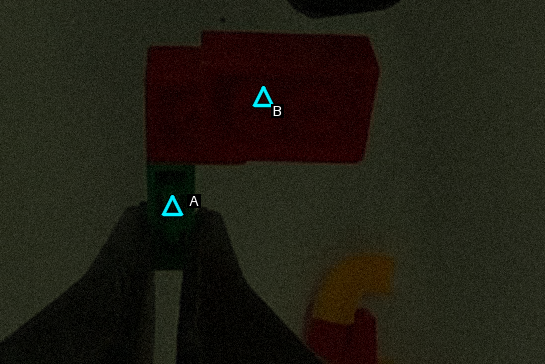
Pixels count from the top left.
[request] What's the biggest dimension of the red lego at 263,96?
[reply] 3.3 centimetres
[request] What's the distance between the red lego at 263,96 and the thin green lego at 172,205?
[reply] 3.5 centimetres
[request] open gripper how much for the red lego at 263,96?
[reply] 1.8 centimetres
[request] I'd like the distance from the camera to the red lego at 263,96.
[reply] 10.4 centimetres
